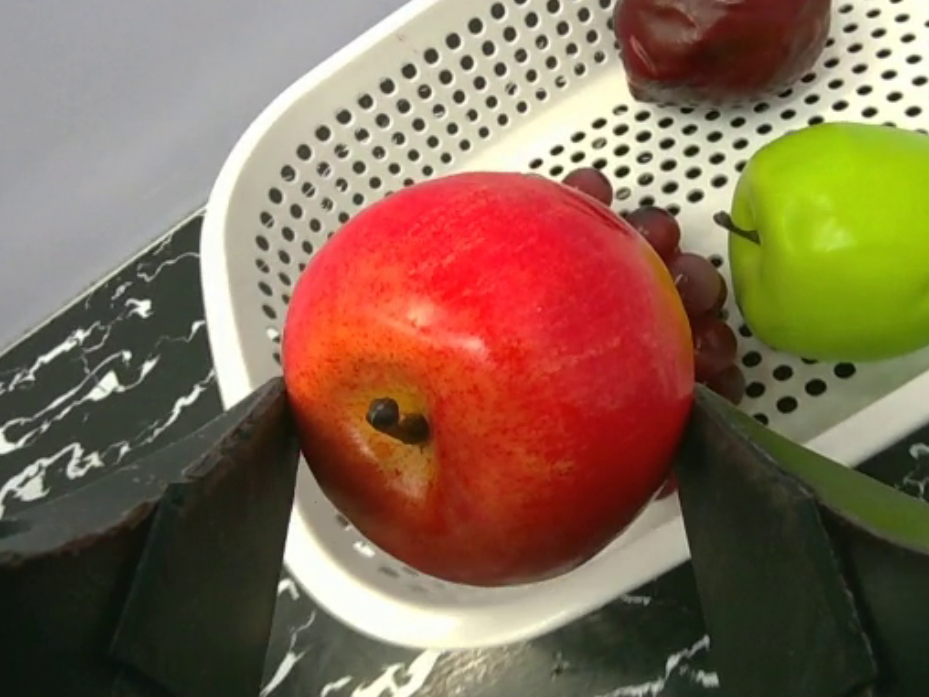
(1) Suppose both were swapped for identical balls at the same spots. Which ball would appear tinier, the red fruit @ <511, 315> or the dark red apple @ <725, 0>?
Solution: the dark red apple
(2) If the red fruit @ <511, 315> and the green apple @ <858, 240> were towed in a line straight toward the camera, would the red fruit @ <511, 315> be in front?
Solution: yes
(3) Trimming the picture from its right side, which would disappear sooner: the green apple @ <858, 240> or the red fruit @ <511, 315>?
Solution: the green apple
(4) Which is horizontally closer to the right edge of the image, the dark red apple @ <725, 0> or the red fruit @ <511, 315>?
Solution: the dark red apple
